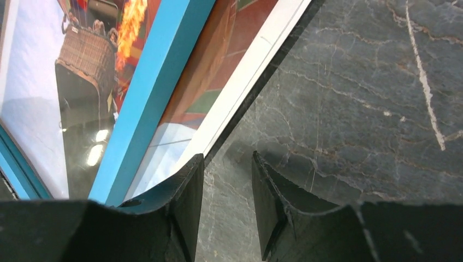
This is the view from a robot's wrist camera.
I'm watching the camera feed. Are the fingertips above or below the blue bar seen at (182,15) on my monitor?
Below

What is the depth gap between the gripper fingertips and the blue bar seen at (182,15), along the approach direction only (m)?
Roughly 0.052 meters

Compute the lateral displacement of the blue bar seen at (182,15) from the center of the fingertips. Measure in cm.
Left by 2.5 centimeters

